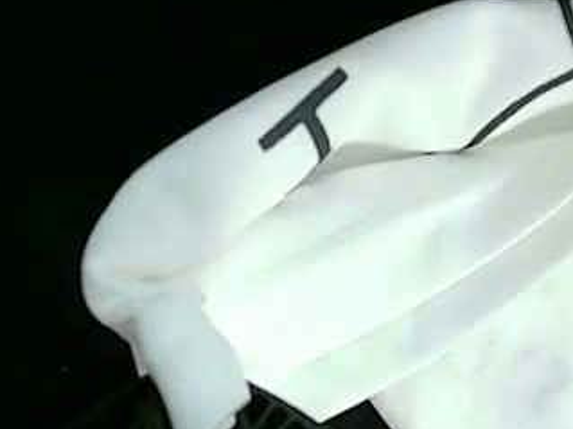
Who's closer to the camera, the point at <52, 87> or the point at <270, 368>?

The point at <270, 368>.

Camera distance of the white shirt at <557, 329> (m)?

0.163 metres.

I want to know how far the white shirt at <557, 329> is from the point at <537, 270>. Answer in m.

0.014 metres.

Does the gap between the lens and the point at <543, 422> exceed 0.26 metres?

No.

So how far is the point at <543, 422> from the point at <52, 87> (m)?

0.124 metres.

